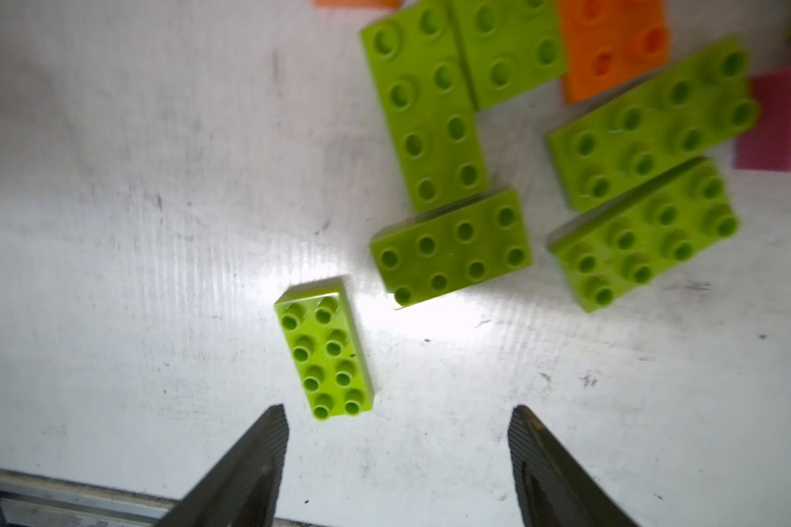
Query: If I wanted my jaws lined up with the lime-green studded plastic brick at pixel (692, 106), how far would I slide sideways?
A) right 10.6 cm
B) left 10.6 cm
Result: A
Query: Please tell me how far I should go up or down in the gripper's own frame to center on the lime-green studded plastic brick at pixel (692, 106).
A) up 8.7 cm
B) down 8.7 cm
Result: A
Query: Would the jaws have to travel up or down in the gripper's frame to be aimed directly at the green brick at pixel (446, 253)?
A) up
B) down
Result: A
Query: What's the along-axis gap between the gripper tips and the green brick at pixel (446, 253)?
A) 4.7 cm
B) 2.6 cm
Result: A
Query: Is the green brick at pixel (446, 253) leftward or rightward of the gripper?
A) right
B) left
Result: A
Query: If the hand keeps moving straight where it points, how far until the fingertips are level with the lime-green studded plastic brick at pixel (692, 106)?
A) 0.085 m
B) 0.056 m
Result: B
